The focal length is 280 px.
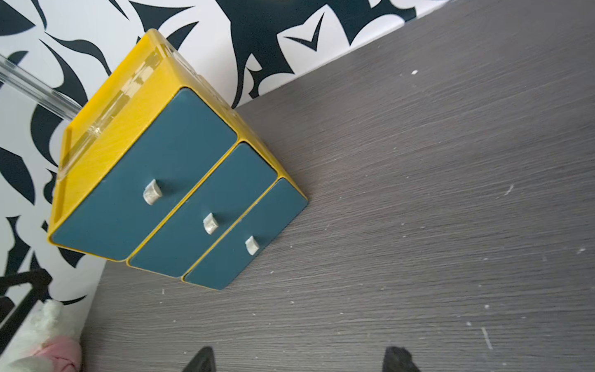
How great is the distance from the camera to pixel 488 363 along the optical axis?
0.22m

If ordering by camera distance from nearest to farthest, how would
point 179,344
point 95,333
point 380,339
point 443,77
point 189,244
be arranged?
point 380,339, point 189,244, point 443,77, point 179,344, point 95,333

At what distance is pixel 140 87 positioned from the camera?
293mm

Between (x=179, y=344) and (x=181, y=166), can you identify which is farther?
(x=179, y=344)

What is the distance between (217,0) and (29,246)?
600mm

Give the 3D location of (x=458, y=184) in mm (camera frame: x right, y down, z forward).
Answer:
(180, -1, 304)

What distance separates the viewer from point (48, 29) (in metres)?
0.58

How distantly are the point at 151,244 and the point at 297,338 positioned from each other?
195mm

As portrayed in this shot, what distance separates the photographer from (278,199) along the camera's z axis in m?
0.37

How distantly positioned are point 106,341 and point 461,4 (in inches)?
32.66

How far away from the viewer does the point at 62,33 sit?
0.58 meters

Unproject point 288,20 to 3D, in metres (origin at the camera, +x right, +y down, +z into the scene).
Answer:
(-0.016, -0.276, 0.516)

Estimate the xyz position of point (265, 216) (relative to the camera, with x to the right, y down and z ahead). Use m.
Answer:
(-0.042, 0.039, 0.372)

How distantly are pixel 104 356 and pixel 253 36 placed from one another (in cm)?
63.2

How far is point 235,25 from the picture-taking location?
21.01 inches

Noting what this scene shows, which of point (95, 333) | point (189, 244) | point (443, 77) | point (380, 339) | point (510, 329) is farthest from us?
point (95, 333)

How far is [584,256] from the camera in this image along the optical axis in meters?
0.22

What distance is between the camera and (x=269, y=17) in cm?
51.4

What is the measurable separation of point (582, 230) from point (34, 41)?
3.034ft

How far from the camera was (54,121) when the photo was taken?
2.235 ft

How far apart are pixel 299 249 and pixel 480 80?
1.017ft

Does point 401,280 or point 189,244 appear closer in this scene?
point 401,280
